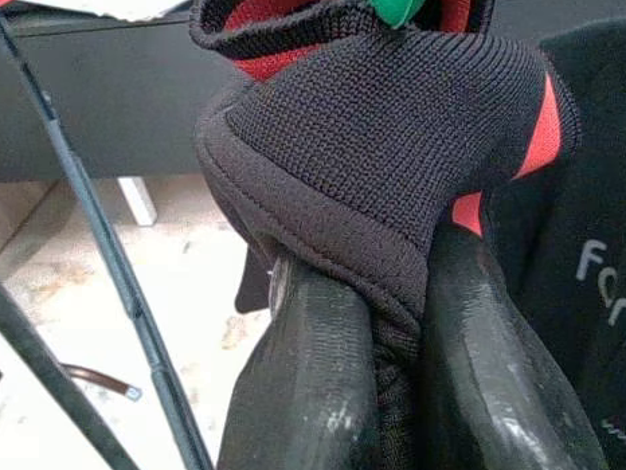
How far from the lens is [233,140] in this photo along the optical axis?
0.262 ft

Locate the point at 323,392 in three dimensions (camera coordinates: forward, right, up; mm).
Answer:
(57, 1, -16)

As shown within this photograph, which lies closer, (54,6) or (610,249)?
(610,249)

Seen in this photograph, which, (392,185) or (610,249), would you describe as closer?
(392,185)

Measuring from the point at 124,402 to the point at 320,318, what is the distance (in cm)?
102.6

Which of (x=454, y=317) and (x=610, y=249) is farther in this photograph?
(x=610, y=249)

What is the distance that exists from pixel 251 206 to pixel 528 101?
46mm

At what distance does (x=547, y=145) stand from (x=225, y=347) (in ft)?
3.313

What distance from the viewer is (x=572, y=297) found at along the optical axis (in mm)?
306

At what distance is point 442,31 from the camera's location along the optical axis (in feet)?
0.291

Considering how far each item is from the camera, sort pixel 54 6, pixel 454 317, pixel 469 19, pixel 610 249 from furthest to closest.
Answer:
pixel 54 6 → pixel 610 249 → pixel 469 19 → pixel 454 317

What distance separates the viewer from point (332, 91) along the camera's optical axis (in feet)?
0.240

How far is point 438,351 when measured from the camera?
63 millimetres

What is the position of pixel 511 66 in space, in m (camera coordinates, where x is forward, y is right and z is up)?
(0.079, 0.030, 0.025)

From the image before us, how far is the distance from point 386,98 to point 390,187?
0.040 ft

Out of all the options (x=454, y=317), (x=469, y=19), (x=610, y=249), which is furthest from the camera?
(x=610, y=249)

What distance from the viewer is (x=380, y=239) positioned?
7.0 centimetres

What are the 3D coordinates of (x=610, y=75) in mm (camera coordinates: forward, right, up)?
(252, 144, 77)

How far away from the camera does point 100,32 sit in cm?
94.7

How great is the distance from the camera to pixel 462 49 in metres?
0.076

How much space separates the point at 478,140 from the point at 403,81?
0.050ft

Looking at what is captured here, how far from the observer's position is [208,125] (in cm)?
8.5
